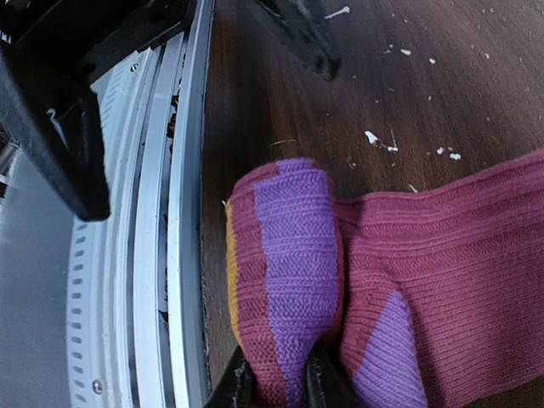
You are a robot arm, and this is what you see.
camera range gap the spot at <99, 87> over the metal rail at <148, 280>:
0.128m
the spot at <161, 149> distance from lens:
0.179m
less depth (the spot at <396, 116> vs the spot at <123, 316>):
the spot at <396, 116>
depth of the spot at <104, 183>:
0.086m
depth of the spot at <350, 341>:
0.078m
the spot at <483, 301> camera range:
0.075m
